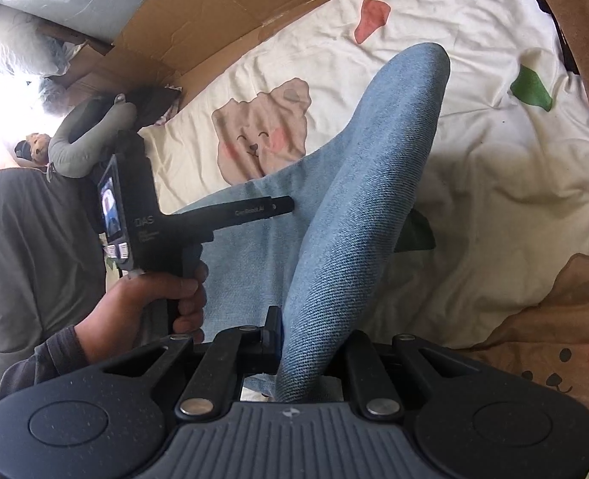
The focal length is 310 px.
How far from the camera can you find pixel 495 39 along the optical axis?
0.747 feet

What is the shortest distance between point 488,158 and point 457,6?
200 millimetres

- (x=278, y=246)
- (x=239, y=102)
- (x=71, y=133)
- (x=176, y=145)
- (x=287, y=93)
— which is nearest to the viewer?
(x=278, y=246)

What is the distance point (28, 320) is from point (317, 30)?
926 millimetres

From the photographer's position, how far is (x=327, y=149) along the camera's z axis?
0.312 metres

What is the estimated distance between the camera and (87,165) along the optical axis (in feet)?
2.068

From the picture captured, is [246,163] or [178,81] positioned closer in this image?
[246,163]

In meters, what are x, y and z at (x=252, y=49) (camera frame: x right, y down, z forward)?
(-0.076, -0.349, 0.502)

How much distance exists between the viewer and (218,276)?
0.392 metres

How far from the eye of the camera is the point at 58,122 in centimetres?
71.1

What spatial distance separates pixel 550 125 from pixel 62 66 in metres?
0.927

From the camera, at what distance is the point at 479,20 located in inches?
9.37

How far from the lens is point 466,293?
0.232 m

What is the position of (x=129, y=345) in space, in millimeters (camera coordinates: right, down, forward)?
(-138, 89, 229)

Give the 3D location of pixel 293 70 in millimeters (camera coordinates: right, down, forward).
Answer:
(-1, -247, 415)

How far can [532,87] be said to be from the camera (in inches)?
8.00

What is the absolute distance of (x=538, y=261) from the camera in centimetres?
19.4

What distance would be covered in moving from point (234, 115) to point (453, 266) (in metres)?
0.393

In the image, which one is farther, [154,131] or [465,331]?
[154,131]

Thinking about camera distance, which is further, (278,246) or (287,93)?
(287,93)

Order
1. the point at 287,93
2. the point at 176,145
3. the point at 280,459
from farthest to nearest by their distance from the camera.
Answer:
the point at 176,145, the point at 287,93, the point at 280,459

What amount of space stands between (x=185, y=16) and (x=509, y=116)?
0.618m

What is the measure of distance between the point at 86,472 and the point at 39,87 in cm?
94.8
